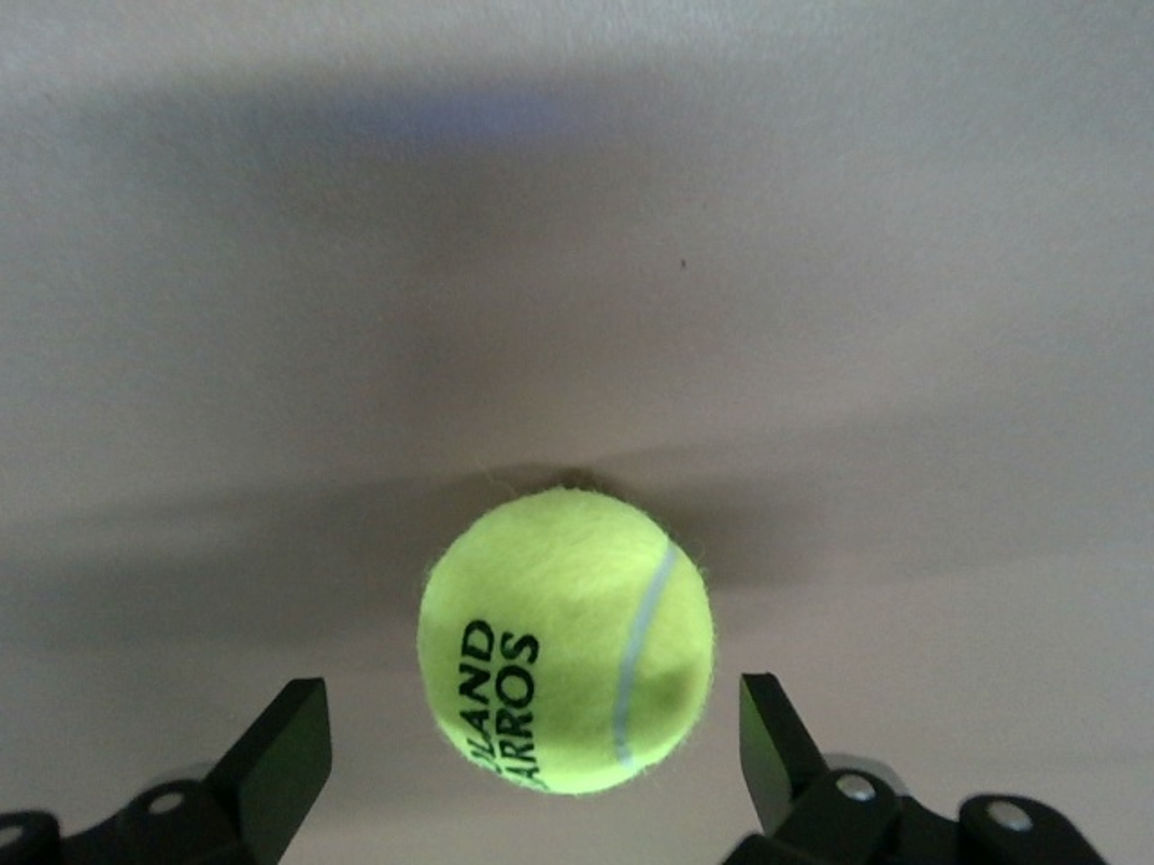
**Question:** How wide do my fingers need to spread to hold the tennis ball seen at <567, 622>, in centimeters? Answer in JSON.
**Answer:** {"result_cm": 6.4}

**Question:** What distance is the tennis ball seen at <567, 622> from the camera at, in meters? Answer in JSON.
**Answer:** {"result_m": 0.138}

